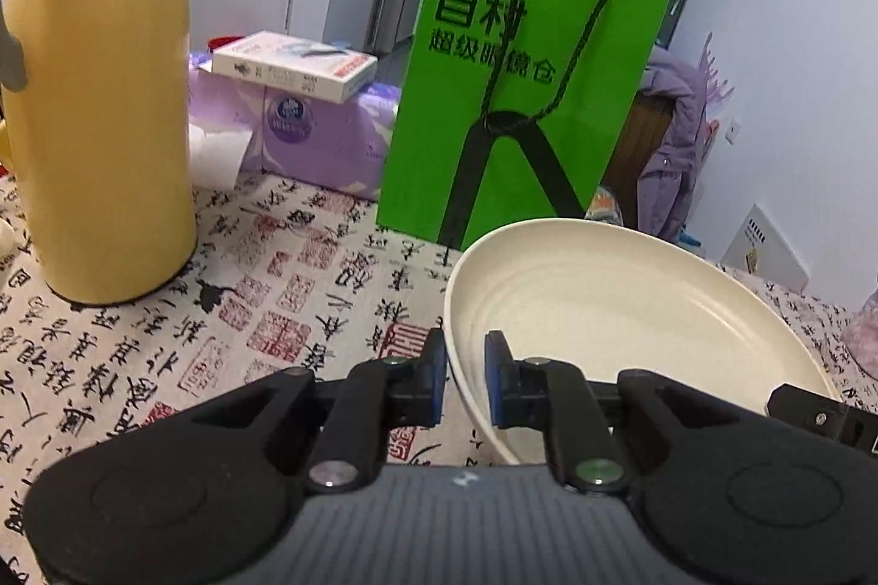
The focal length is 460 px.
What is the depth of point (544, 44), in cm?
31.5
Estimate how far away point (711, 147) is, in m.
1.793
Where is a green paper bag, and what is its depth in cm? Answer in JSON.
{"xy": [519, 98], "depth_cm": 33.8}
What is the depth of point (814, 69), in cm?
112.9
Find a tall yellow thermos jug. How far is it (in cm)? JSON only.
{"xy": [98, 116], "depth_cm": 18.4}
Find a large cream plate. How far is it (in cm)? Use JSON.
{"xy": [622, 311], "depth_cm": 22.4}
